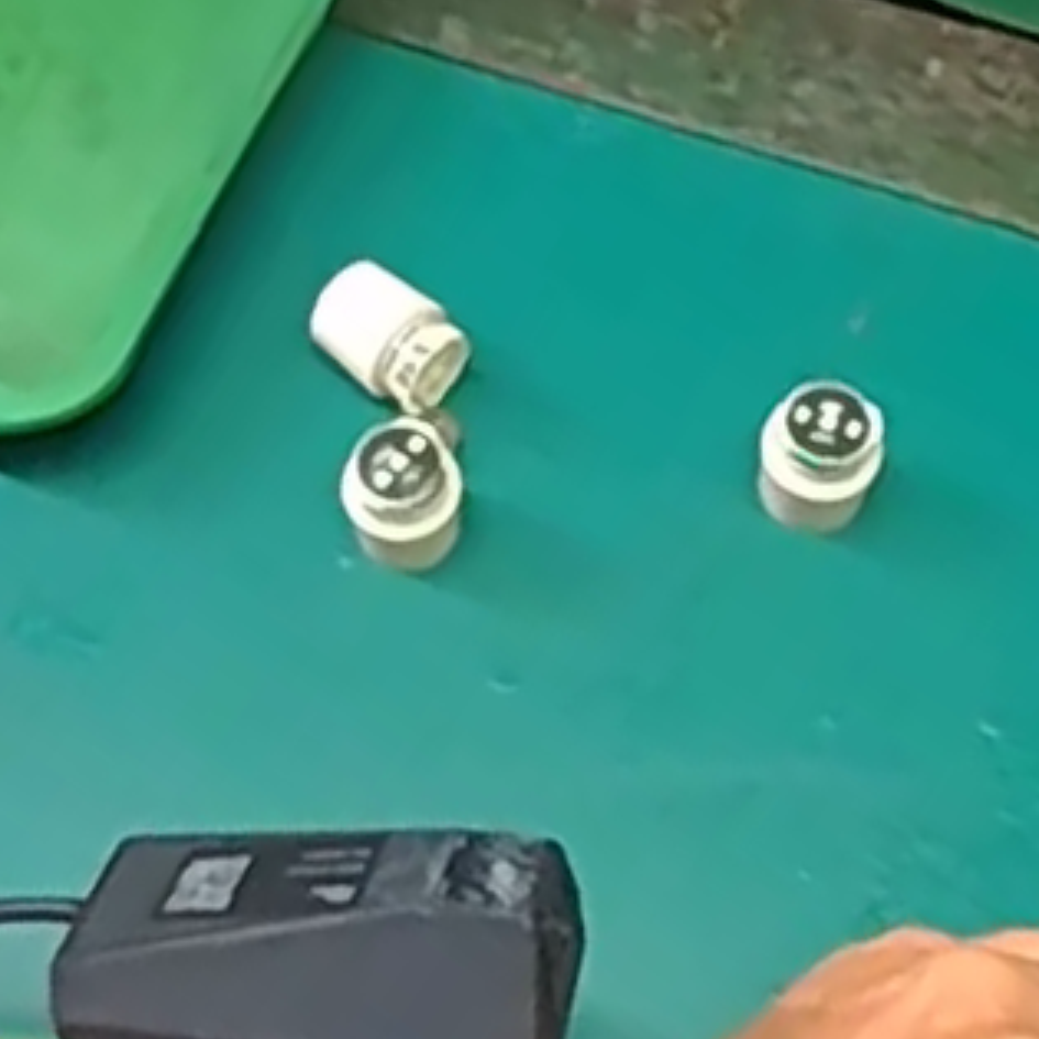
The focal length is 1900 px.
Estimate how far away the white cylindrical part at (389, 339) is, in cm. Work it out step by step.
Edges: (319, 292), (457, 389)
Actual span ≈ 3.3 cm
Apparent span = √((457 − 319)² + (389 − 292)²) = 169 px
Depth = focal length × actual span / apparent span = 1900 × 3.3 / 169 = 37.1 cm
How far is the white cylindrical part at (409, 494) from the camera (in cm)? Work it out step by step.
Edges: (404, 415), (404, 572)
Actual span ≈ 2.9 cm
Apparent span = 572 − 415 = 157 px
Depth = focal length × actual span / apparent span = 1900 × 2.9 / 157 = 35.1 cm
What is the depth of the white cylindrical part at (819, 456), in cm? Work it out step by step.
Edges: (819, 379), (819, 534)
Actual span ≈ 2.9 cm
Apparent span = 534 − 379 = 155 px
Depth = focal length × actual span / apparent span = 1900 × 2.9 / 155 = 35.5 cm
